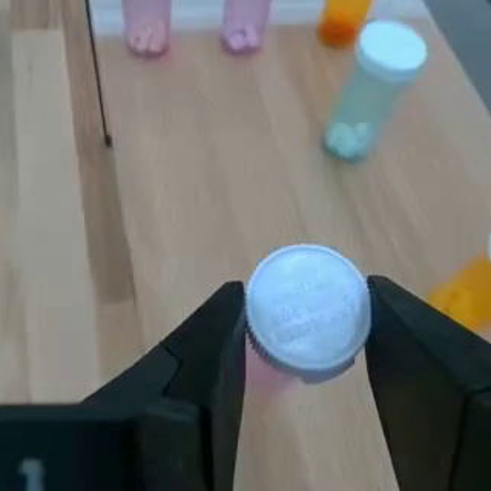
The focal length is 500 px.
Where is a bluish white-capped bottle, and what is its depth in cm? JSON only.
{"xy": [392, 51], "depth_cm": 18.6}
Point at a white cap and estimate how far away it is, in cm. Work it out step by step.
Position in the image: (307, 309)
Edges: (307, 246), (307, 381)
Apparent size = 381 - 246 = 135 px
Physical size: about 2.7 cm
Depth = focal length * physical size / apparent size = 500 * 2.7 / 135 = 10.0 cm
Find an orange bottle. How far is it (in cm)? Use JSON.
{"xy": [338, 37], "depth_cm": 26.9}
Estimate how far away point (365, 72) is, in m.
0.189
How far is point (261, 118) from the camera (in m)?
0.240
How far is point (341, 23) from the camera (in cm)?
26.2
